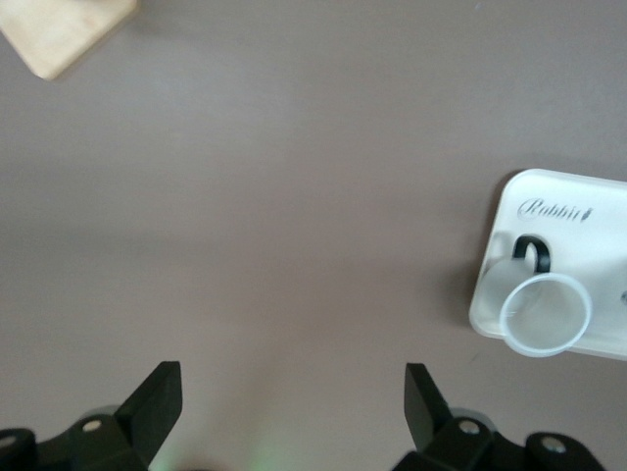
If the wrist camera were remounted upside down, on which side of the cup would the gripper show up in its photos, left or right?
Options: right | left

right

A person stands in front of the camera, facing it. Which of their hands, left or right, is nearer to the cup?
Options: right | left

left

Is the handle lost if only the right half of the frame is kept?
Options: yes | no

no

